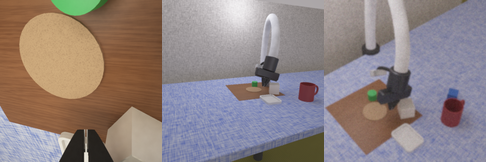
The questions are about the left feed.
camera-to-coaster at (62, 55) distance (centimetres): 12.2
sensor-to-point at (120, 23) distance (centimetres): 9.5
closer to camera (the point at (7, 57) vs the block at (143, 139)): block at (143, 139)
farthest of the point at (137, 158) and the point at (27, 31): point at (27, 31)
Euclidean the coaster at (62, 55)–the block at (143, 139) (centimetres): 10.3
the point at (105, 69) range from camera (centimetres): 12.0
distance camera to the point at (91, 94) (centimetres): 14.2
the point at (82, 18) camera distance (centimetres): 10.2
